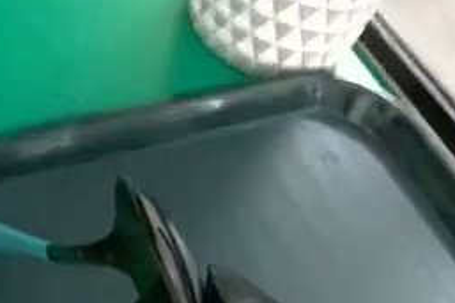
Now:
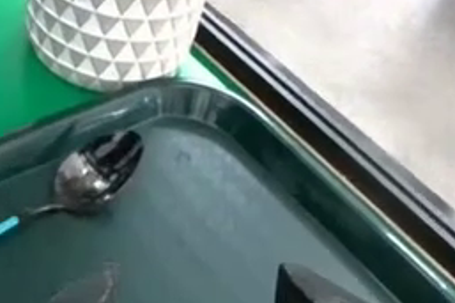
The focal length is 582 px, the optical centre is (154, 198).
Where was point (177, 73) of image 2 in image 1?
[336, 68]
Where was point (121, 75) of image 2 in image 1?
[280, 59]
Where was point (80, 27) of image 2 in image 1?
[252, 3]
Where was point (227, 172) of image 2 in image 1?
[375, 183]
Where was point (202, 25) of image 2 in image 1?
[371, 21]
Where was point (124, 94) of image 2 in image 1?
[280, 80]
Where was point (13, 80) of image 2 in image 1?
[167, 45]
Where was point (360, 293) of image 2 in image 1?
out of view
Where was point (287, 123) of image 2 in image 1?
[445, 141]
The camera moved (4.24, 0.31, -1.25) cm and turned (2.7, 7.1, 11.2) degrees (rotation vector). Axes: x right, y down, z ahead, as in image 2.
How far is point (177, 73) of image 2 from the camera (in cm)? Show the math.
In image 1: (336, 68)
Lens distortion: small
With the camera's turn undone = (336, 68) rotated by (-2.7, -7.1, -11.2) degrees = (234, 75)
Parallax in x = 234 - 177 = 57 px
Pixels from centre = 234 - 154 = 80 px
Depth = (focal length * move right - pixels from centre * move ahead) / parallax = (582 * 4.24 - 80 * (-1.25)) / 57 = (2467.68 - (-100)) / 57 = 2567.68 / 57 = 45.0 cm
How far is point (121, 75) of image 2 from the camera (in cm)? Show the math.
In image 1: (280, 59)
Lens distortion: small
With the camera's turn undone = (280, 59) rotated by (-2.7, -7.1, -11.2) degrees = (180, 75)
Parallax in x = 180 - 121 = 59 px
Pixels from centre = 180 - 154 = 26 px
Depth = (focal length * move right - pixels from centre * move ahead) / parallax = (582 * 4.24 - 26 * (-1.25)) / 59 = (2467.68 - (-32.5)) / 59 = 2500.18 / 59 = 42.4 cm
